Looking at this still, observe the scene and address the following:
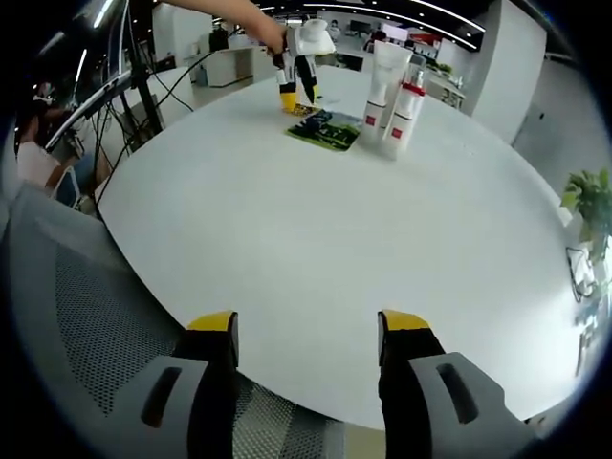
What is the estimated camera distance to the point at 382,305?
16.9cm

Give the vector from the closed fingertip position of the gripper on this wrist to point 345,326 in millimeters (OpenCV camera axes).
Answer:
(21, 32, 29)

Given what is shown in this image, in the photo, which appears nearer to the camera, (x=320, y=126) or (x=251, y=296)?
(x=251, y=296)

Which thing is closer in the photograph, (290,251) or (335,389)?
(335,389)

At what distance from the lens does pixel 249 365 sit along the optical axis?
13.2 cm

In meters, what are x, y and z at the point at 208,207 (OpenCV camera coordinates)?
(-0.121, -0.022, 0.227)

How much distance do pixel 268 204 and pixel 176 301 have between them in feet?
0.491

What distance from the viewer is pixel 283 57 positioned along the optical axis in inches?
10.66

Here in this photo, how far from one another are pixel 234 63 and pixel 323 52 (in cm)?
350.8

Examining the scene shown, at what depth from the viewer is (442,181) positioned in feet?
0.941

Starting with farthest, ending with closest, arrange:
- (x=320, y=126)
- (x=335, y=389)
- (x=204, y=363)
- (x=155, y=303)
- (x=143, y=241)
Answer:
(x=320, y=126) > (x=143, y=241) > (x=155, y=303) > (x=335, y=389) > (x=204, y=363)

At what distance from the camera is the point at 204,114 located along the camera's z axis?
39.8cm

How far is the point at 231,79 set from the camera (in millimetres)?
2657

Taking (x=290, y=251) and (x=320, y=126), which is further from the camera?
(x=320, y=126)

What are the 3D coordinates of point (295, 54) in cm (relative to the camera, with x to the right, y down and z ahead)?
(-2.2, -30.0, 25.9)

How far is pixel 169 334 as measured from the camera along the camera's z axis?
13.6 cm

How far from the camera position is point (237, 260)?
0.189 m

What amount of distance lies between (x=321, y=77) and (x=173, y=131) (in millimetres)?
571

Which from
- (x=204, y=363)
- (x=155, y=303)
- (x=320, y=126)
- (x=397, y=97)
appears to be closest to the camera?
(x=204, y=363)

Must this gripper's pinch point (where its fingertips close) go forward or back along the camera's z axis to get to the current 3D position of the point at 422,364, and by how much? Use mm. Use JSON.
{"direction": "back", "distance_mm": 76}

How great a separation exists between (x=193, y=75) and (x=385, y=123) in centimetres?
438.4

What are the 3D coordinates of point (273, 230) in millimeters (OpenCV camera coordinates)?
(-37, 6, 212)

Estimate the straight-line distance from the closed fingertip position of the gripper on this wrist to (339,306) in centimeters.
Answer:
4.7

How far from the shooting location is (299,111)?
39.6 centimetres

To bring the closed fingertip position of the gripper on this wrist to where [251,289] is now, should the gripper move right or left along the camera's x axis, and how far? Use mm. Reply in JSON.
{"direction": "left", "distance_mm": 63}

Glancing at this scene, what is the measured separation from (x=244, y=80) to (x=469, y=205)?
152.11 inches

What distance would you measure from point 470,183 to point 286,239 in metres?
0.369
